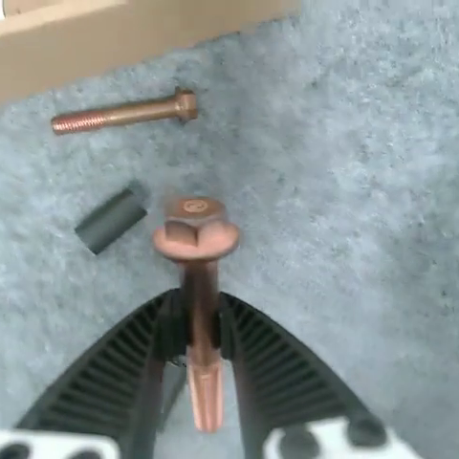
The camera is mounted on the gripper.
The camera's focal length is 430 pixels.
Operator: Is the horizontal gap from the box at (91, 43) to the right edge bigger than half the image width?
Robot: Yes.
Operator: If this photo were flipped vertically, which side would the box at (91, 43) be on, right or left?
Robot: Left.
